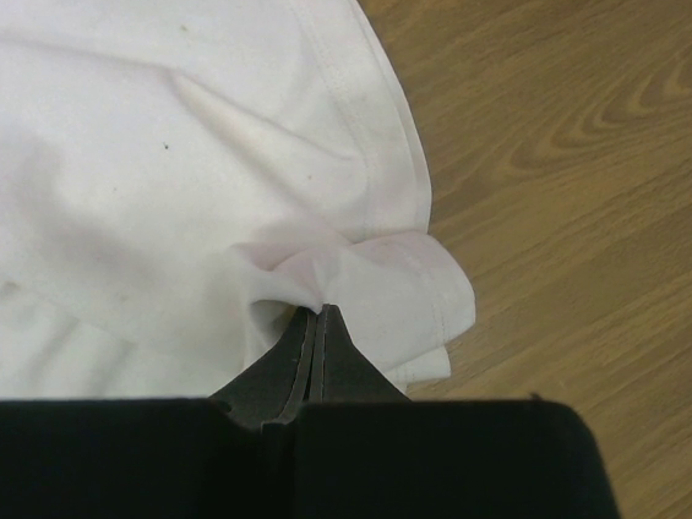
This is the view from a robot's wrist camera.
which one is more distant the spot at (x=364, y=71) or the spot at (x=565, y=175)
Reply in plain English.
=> From the camera's viewpoint, the farther of the spot at (x=364, y=71) and the spot at (x=565, y=175) is the spot at (x=565, y=175).
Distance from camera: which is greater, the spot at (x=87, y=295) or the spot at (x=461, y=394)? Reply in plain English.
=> Comparing the spot at (x=461, y=394) and the spot at (x=87, y=295), the more distant object is the spot at (x=461, y=394).
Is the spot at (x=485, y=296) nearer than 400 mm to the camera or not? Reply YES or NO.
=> YES
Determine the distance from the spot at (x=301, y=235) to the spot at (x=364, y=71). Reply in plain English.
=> The distance from the spot at (x=301, y=235) to the spot at (x=364, y=71) is 71 mm.
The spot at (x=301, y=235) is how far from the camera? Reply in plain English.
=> The z-distance from the camera to the spot at (x=301, y=235) is 193 mm.
